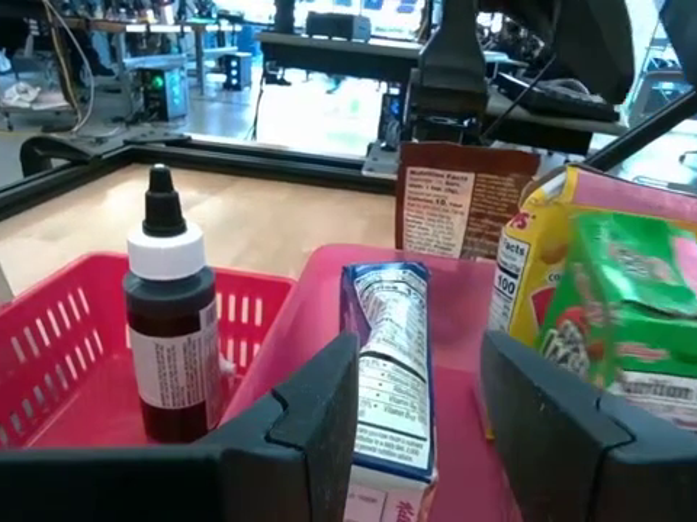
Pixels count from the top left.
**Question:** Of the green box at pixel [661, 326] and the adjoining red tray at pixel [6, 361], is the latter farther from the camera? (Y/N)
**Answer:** Y

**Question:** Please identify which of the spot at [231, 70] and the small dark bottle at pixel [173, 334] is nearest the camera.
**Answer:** The small dark bottle at pixel [173, 334]

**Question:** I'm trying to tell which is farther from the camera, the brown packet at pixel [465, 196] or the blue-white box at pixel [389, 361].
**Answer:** The brown packet

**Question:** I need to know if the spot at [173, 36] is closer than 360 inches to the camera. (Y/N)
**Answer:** Y

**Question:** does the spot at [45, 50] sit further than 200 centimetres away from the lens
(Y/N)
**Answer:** Y

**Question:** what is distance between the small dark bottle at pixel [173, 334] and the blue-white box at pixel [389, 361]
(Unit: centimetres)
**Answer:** ~9.0 centimetres

